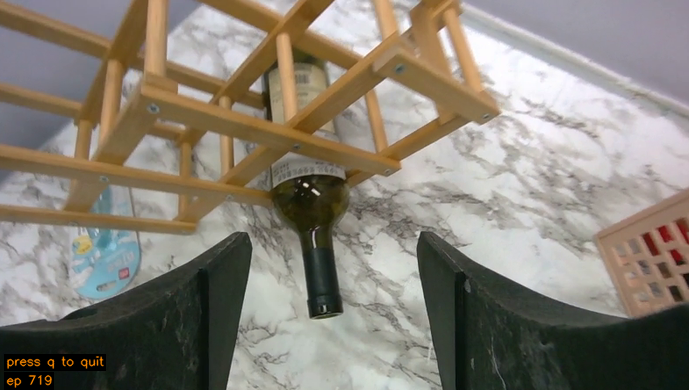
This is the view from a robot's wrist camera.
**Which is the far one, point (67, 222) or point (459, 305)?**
point (67, 222)

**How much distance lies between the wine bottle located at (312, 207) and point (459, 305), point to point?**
~250 millimeters

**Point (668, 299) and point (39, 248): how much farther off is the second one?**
~114 millimeters

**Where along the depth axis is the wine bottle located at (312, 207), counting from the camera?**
~338 millimeters

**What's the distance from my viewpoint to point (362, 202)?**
~443 millimeters

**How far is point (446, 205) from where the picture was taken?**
~436 millimeters

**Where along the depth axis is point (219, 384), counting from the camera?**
~113 millimeters

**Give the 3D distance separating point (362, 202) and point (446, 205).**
~96 millimeters

